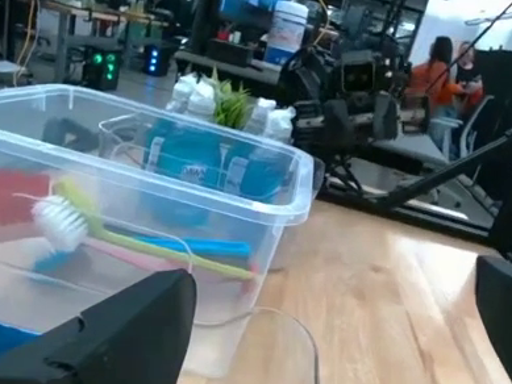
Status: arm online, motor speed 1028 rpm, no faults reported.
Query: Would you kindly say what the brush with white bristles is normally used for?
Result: Scrubbing and cleaning things.
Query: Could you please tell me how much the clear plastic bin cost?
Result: Sorry, the photo can't show that.
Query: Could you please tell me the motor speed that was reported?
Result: The reported motor speed is 1028 rpm.
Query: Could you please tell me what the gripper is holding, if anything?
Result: Nothing that can be seen.
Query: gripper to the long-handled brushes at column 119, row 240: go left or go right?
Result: left
